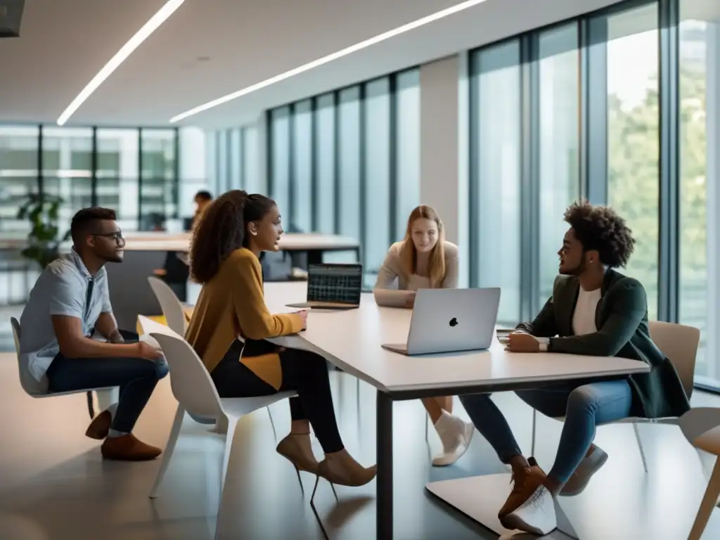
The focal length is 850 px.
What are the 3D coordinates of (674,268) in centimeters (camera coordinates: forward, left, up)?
(595, -221, 1)

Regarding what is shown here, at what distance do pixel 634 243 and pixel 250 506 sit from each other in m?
1.77

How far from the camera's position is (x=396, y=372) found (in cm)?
243

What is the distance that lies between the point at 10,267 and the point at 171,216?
12.2 ft

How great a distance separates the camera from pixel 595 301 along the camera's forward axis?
3.09m

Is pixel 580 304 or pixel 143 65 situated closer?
pixel 580 304

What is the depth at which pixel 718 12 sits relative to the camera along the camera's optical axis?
5594 millimetres

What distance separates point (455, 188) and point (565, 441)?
5.86 metres

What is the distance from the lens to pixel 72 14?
6523 mm

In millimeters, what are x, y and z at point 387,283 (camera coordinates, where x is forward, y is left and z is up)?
(4215, -135, -65)

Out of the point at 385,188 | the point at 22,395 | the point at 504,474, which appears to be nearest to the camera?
the point at 504,474

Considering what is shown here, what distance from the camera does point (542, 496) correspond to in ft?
9.23

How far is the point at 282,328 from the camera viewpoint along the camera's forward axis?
3061 mm

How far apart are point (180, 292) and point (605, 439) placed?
392 centimetres

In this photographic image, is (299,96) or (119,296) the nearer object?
(119,296)

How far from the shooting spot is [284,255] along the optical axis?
711cm

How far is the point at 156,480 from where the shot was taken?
339 cm

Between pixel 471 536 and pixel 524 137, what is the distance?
5.25m

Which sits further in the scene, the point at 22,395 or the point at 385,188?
the point at 385,188

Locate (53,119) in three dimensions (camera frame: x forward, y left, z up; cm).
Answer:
(1445, 523, 258)

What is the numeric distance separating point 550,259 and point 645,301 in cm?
456

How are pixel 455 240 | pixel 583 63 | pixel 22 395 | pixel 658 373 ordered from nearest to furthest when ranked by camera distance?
pixel 658 373
pixel 22 395
pixel 583 63
pixel 455 240

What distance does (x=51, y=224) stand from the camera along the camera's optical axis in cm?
1414
